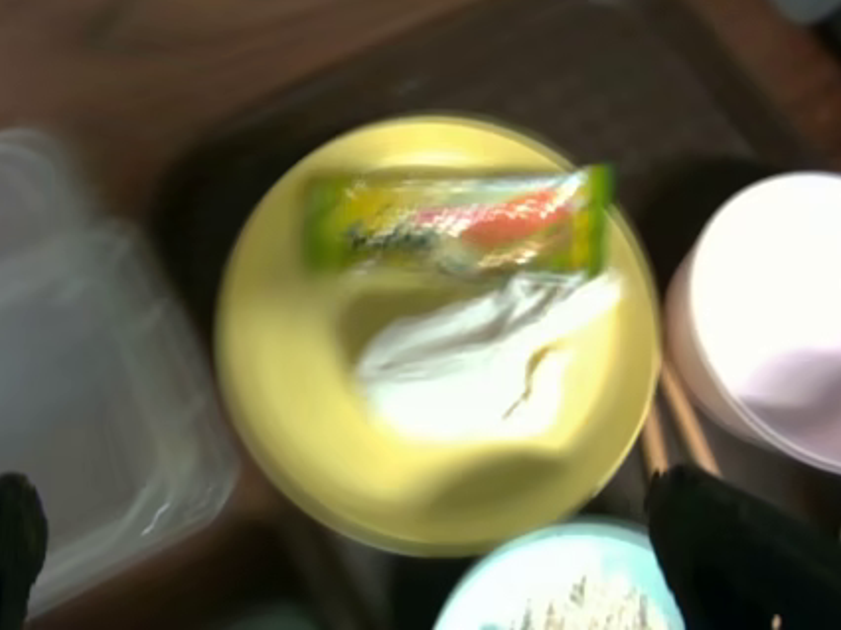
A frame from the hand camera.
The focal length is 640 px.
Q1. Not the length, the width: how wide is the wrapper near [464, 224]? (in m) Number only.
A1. 0.045

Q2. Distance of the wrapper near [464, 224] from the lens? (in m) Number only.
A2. 0.287

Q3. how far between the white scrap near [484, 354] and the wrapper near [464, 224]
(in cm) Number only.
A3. 6.1

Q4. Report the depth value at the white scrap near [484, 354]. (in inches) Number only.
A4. 10.3

